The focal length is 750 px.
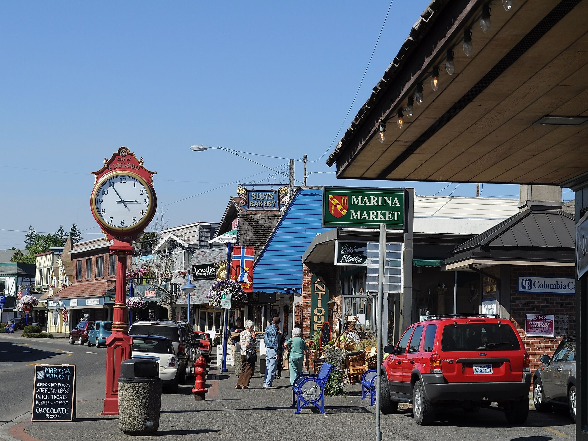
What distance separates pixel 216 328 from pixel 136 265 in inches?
411

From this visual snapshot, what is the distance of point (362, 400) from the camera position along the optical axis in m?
15.9

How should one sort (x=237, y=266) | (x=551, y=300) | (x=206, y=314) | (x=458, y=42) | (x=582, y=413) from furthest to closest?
(x=206, y=314), (x=237, y=266), (x=551, y=300), (x=582, y=413), (x=458, y=42)

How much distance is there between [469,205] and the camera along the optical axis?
26712 millimetres

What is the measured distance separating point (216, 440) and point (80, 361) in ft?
72.6

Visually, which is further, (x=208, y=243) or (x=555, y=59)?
(x=208, y=243)

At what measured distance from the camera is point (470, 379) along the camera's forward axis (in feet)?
38.7

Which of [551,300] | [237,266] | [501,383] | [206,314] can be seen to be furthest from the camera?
[206,314]

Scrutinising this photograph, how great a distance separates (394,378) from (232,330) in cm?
2599

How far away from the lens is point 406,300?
1661 cm

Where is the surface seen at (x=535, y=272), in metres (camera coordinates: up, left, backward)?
(-1.16, -5.42, -16.72)

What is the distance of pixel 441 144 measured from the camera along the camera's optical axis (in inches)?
317

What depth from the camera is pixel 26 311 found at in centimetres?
7642

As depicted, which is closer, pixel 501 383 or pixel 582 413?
pixel 582 413

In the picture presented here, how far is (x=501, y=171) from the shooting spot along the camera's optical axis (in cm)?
932

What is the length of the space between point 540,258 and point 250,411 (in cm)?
714

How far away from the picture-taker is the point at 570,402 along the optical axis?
1244 cm

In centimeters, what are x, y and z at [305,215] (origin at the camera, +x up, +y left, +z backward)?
(23, -48, -3178)

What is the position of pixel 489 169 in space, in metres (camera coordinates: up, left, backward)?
(0.63, -2.42, -9.24)

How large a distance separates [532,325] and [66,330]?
2630 inches

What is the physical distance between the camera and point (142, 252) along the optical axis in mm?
61796

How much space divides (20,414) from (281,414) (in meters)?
4.70

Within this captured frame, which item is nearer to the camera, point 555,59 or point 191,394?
point 555,59
